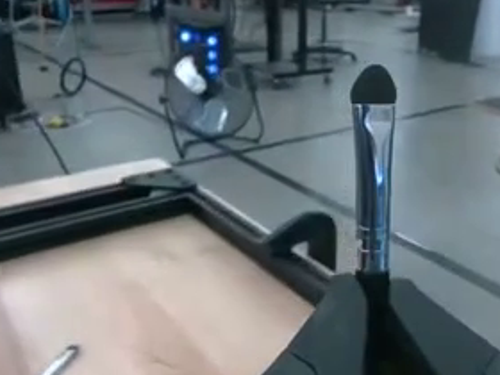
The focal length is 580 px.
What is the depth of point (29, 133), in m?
3.391
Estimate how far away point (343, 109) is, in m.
4.083
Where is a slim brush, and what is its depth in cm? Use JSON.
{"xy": [370, 170], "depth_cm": 10.3}
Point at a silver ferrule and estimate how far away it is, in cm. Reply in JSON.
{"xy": [370, 258], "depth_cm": 10.3}
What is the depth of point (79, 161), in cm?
299.8
